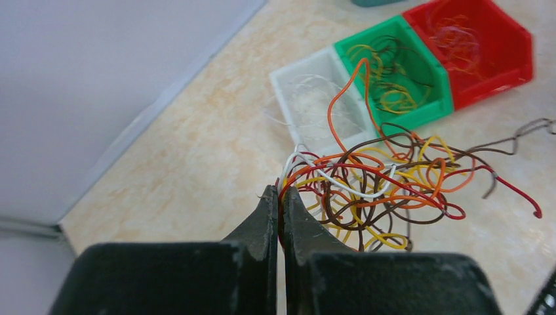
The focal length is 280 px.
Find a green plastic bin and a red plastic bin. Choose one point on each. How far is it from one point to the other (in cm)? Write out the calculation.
Green plastic bin: at (423, 68), depth: about 43.6 cm
Red plastic bin: at (485, 75), depth: about 44.8 cm
Offset in the image plane: about 10.6 cm
Depth offset = 44.8 - 43.6 = 1.2 cm
Straight-line distance = sqrt(offset in the image plane^2 + depth offset^2) = sqrt(10.6^2 + 1.2^2) = 10.7 cm
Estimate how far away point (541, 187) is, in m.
0.382
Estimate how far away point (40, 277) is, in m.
0.522
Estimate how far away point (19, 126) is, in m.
0.494
